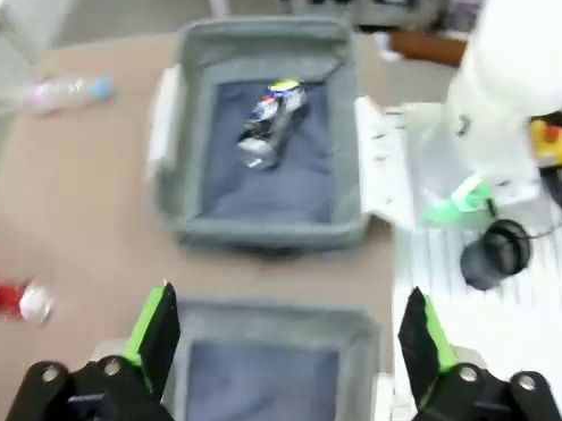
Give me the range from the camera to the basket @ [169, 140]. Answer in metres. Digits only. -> 0.440
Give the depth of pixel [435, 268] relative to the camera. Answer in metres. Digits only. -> 0.603
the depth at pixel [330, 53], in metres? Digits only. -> 0.527
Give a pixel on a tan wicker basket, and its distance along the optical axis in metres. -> no tan wicker basket in this image
